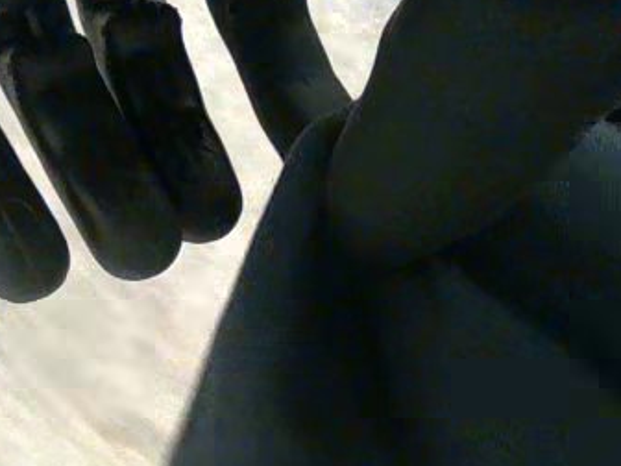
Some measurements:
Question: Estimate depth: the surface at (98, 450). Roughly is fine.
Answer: 657 mm

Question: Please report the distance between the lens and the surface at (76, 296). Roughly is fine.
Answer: 673 mm

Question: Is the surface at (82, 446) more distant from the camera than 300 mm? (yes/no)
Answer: yes

